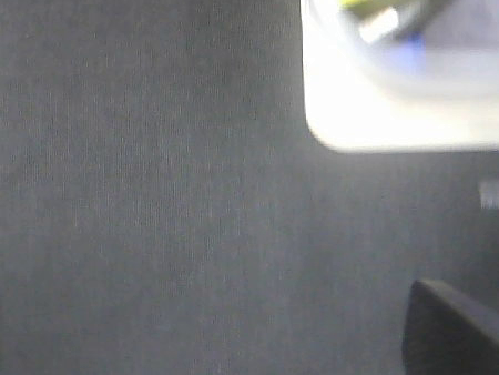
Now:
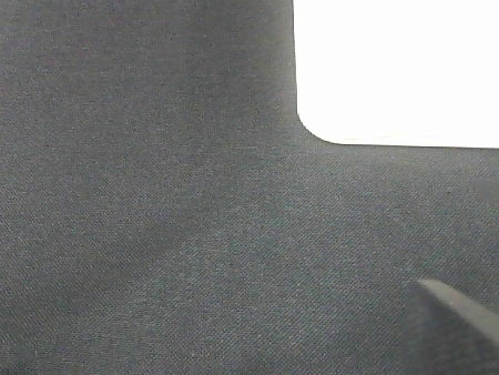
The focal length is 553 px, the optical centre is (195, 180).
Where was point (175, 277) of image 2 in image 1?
[198, 300]
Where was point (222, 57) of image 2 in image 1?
[224, 38]
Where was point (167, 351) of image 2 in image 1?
[198, 367]
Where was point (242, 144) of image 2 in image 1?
[250, 152]
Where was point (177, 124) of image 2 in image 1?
[185, 131]
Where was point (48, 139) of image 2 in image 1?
[60, 158]
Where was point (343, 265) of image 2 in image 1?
[348, 279]
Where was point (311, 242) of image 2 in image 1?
[319, 257]
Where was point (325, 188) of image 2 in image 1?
[333, 197]
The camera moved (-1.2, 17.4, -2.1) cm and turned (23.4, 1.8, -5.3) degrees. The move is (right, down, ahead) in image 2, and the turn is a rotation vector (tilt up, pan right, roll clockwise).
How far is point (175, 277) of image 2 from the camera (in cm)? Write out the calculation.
Same point in image 1: (198, 300)
Lens distortion: small
Without the rotation = (198, 300) rotated by (-23.4, -1.8, 5.3) degrees = (154, 575)
Shift in y = 575 − 277 = 298 px
Pixels from centre = 575 − 180 = 395 px
Depth = (focal length × move down − pixels from centre × move ahead) / shift = (553 × 17.4 − 395 × (-2.1)) / 298 = (9622.2 − (-829.5)) / 298 = 10451.7 / 298 = 35.1 cm
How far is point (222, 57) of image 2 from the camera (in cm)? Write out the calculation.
Same point in image 1: (224, 38)
Lens distortion: small
Without the rotation = (224, 38) rotated by (-23.4, -1.8, 5.3) degrees = (208, 270)
Shift in y = 270 − 57 = 213 px
Pixels from centre = 270 − 180 = 90 px
Depth = (focal length × move down − pixels from centre × move ahead) / shift = (553 × 17.4 − 90 × (-2.1)) / 213 = (9622.2 − (-189)) / 213 = 9811.2 / 213 = 46.1 cm
